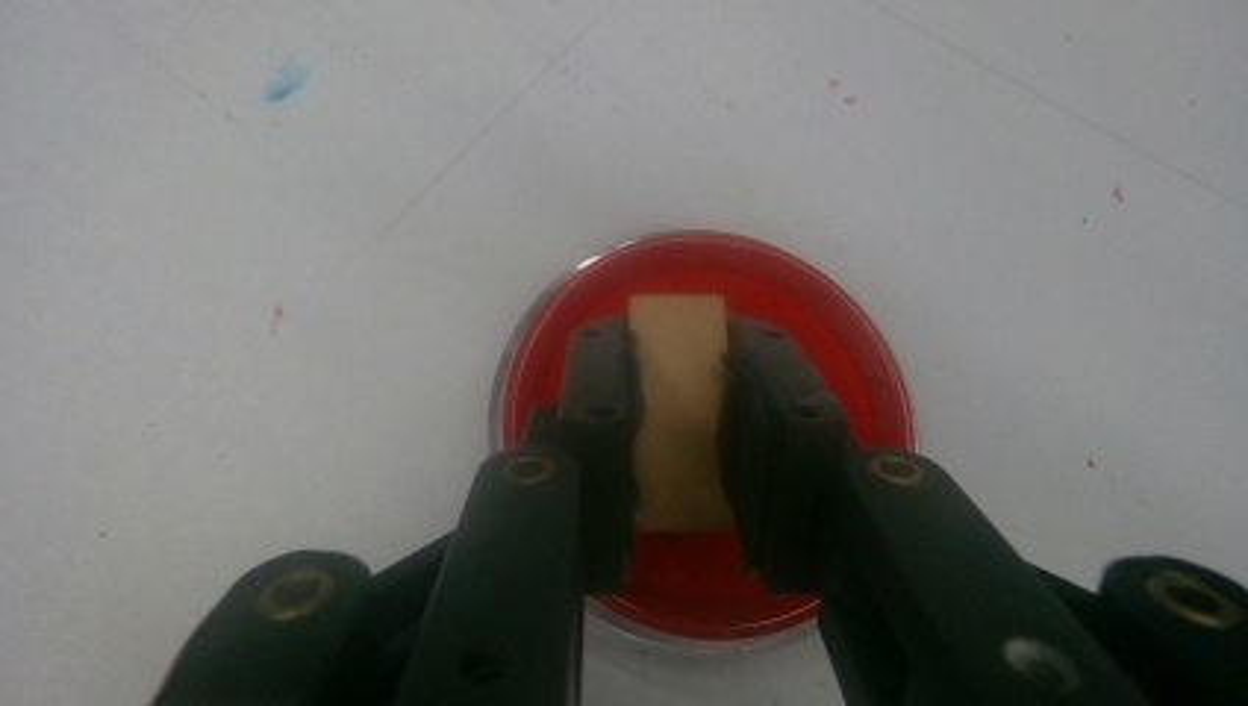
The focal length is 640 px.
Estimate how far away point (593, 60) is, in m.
0.162
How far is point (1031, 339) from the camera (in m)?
0.144
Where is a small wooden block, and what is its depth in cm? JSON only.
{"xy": [678, 322], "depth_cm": 9.6}
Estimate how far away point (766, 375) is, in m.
0.082
